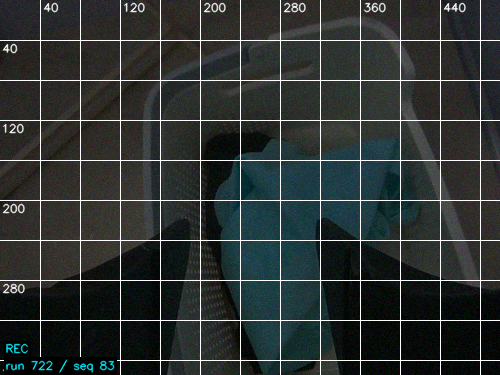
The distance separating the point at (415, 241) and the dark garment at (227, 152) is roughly 25.6 centimeters.
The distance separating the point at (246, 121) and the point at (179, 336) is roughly 27.8 centimeters.
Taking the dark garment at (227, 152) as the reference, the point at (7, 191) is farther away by 15.2 centimeters.
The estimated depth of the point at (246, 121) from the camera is 42.3 centimeters.
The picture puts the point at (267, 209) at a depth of 31.7 centimeters.
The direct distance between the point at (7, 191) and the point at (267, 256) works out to 53.7 centimeters.
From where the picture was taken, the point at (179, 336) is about 27.6 centimeters away.
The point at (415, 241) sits 36.1 centimeters from the camera.
